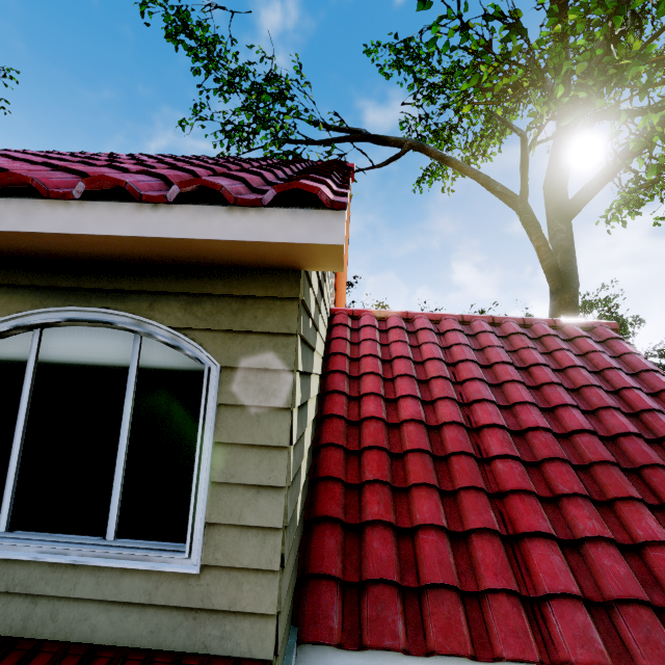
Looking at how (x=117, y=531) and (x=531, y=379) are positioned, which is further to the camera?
(x=531, y=379)

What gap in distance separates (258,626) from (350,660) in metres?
1.06

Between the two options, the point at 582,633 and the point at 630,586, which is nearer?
the point at 582,633

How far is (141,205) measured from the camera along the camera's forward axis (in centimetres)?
193

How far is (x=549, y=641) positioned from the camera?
8.50 ft

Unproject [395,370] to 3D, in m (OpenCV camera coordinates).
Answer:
(0.95, 0.57, 5.02)

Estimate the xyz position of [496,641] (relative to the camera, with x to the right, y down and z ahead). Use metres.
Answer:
(1.26, 2.37, 2.55)

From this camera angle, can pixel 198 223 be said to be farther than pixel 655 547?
No

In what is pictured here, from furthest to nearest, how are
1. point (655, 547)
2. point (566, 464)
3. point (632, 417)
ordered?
point (632, 417) → point (566, 464) → point (655, 547)

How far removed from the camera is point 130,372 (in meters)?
2.32

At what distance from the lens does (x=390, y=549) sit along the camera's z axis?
3029 mm

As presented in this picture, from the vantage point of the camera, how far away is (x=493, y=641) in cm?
257

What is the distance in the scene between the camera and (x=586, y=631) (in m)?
2.58

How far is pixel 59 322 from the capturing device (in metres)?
2.38

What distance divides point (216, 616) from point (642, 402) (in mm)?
5581

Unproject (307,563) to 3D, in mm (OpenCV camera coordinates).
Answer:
(-226, 2049, 2947)

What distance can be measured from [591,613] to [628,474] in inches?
68.8

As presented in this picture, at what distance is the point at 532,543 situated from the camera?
310 centimetres

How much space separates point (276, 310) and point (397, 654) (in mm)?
2784

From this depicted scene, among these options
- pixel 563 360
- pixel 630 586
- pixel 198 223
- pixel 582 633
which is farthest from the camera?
pixel 563 360

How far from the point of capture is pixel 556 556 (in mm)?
3006

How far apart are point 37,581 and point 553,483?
452cm

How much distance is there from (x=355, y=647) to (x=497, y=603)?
120cm
